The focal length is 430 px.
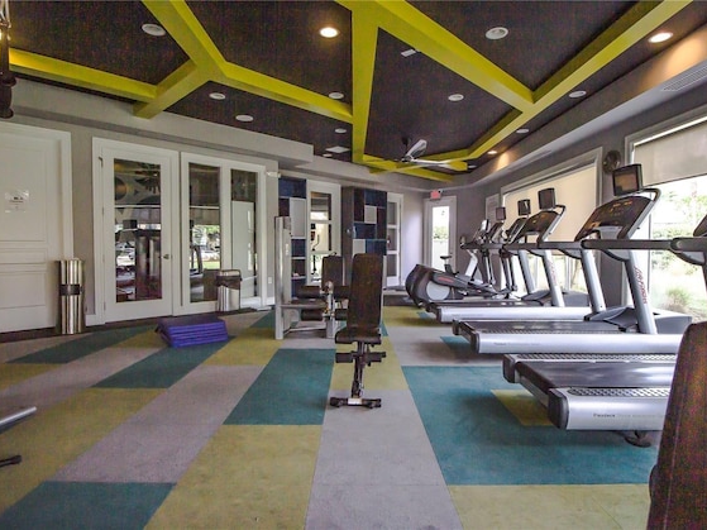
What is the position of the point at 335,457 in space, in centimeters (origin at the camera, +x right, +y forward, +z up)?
(-9, 219, -99)

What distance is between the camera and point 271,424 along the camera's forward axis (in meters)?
2.58

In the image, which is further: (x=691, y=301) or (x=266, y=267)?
(x=266, y=267)

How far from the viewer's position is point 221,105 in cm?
558

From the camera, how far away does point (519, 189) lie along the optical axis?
330 inches

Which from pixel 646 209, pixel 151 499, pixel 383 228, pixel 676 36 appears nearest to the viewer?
pixel 151 499

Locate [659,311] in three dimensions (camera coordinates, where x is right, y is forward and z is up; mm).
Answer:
(3437, 4830, -525)

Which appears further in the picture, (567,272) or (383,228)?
(383,228)

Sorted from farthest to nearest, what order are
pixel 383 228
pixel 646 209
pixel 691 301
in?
1. pixel 383 228
2. pixel 691 301
3. pixel 646 209

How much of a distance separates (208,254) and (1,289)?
8.76 feet

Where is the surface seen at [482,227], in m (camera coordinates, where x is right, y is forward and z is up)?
(2.27, 7.53, 0.67)

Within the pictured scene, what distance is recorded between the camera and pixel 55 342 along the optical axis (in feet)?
15.2

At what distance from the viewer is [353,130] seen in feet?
21.5

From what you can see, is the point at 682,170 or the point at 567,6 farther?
the point at 682,170

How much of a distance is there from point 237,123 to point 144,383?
440cm

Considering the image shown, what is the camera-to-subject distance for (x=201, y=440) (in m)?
2.35

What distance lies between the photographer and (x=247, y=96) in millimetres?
5197

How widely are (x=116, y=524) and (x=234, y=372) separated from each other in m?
1.97

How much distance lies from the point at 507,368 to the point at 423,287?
3.95 meters

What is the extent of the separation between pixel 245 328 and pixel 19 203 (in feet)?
10.0

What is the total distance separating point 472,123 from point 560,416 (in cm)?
534

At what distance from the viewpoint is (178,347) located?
4438mm

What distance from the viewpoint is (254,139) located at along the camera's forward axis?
275 inches
